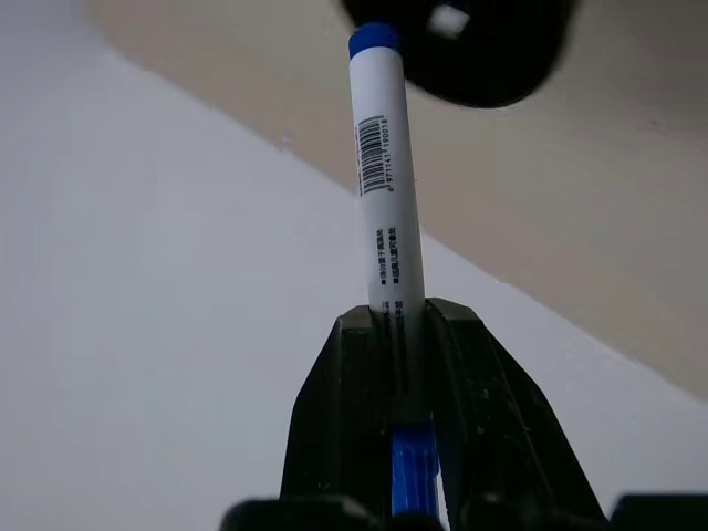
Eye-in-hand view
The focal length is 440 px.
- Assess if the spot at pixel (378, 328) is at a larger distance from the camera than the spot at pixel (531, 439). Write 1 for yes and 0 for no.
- 1
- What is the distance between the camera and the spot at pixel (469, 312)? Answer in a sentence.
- It's 8.6 centimetres away.
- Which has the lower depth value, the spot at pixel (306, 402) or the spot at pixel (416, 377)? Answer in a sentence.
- Pretty sure it's the spot at pixel (306, 402).
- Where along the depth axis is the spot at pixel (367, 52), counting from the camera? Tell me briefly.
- About 10.3 centimetres.
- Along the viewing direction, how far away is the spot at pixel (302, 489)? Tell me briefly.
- Somewhere near 6.2 centimetres.
